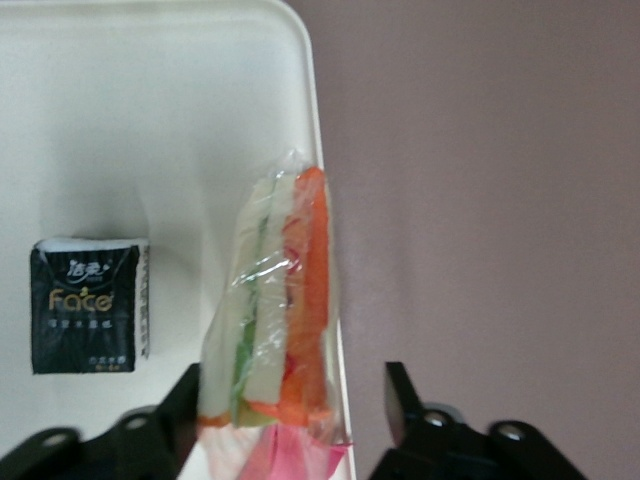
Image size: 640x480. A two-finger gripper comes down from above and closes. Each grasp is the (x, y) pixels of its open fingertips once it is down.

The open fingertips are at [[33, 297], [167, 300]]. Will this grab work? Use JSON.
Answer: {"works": true}

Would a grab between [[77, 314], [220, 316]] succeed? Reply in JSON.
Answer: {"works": false, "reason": "finger_hits_object"}

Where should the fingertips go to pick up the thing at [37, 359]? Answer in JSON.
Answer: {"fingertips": [[26, 301], [174, 306]]}

